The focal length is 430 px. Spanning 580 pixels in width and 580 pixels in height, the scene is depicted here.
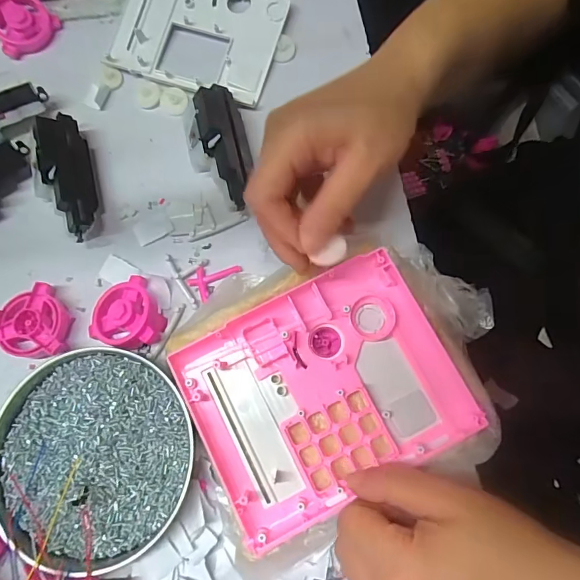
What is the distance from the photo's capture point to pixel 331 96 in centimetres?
23.3

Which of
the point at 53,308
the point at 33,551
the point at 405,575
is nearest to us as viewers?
the point at 405,575

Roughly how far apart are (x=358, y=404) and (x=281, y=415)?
52 millimetres

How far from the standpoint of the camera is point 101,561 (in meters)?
0.277

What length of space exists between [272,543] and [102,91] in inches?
14.67

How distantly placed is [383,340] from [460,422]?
0.070 meters

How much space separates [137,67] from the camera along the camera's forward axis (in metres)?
0.377

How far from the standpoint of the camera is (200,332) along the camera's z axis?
0.288m

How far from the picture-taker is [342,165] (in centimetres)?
23.3

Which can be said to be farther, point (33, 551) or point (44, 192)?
point (44, 192)

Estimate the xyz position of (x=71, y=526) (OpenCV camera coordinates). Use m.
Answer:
(-0.144, 0.155, 0.285)

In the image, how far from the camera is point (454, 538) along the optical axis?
0.206 meters

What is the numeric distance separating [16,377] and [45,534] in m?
0.112

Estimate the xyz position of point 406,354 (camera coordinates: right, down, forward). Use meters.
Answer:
(0.079, 0.044, 0.294)

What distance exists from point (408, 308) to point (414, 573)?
0.502 ft

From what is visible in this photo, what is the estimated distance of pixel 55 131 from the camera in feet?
1.106

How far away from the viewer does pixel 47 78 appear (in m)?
0.381

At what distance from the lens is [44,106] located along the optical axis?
359 millimetres

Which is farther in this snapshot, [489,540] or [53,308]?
[53,308]

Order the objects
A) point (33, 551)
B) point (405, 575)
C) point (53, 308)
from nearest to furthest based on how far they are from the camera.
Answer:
point (405, 575) → point (33, 551) → point (53, 308)

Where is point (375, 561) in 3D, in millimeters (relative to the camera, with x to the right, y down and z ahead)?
(41, 131, 209)

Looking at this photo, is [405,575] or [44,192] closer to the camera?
[405,575]

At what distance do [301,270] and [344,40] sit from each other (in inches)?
9.67
